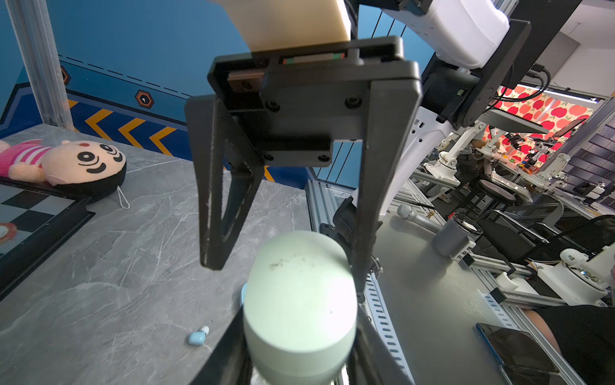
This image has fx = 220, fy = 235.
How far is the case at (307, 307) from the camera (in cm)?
7.7
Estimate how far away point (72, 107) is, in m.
0.590
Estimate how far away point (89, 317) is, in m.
0.282
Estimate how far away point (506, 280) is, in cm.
64.3
